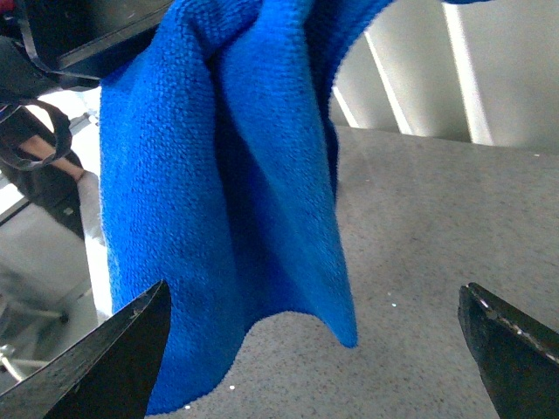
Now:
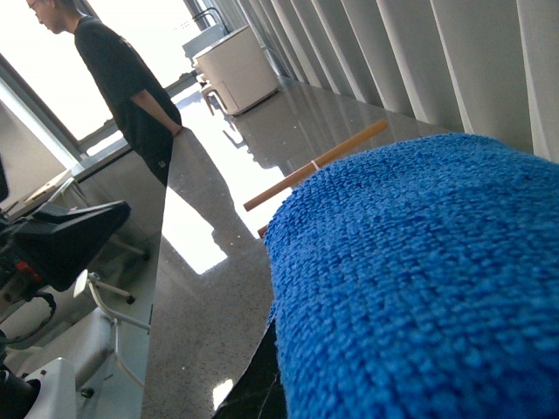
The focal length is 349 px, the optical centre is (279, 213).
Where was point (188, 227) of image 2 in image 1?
hidden
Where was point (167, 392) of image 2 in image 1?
hidden
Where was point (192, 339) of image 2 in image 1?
hidden
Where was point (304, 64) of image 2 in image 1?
hidden
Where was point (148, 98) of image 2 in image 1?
[40, 143]
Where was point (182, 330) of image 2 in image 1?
hidden
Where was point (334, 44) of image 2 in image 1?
hidden
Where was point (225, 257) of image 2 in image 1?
hidden
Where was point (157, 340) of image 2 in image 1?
hidden
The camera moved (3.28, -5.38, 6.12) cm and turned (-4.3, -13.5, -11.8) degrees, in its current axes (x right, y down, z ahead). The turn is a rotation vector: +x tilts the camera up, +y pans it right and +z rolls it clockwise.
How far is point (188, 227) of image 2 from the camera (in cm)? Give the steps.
In image 1: hidden, so can't triangulate
Depth by eye: about 87.7 cm
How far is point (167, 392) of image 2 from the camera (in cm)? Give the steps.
In image 1: hidden, so can't triangulate
Depth by eye: about 47.9 cm
